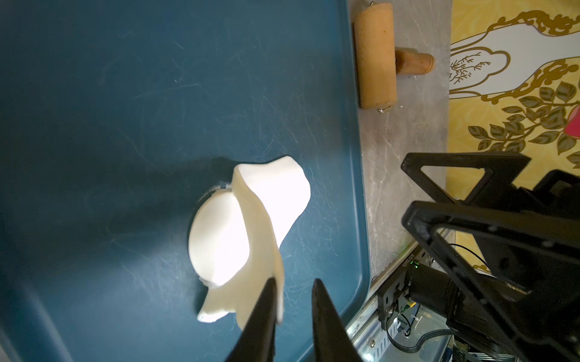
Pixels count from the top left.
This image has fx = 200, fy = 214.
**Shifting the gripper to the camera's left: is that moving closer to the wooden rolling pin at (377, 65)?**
No

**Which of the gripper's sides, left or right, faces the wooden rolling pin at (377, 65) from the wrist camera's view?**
Right

